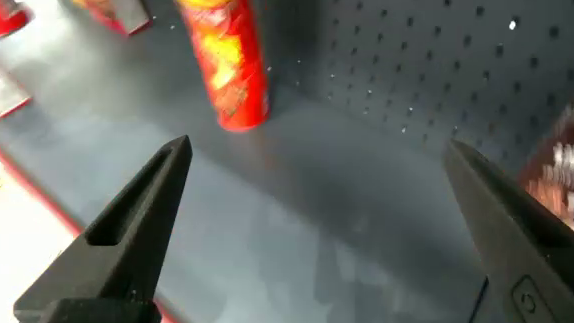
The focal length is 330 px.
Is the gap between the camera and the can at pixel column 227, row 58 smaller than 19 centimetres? no
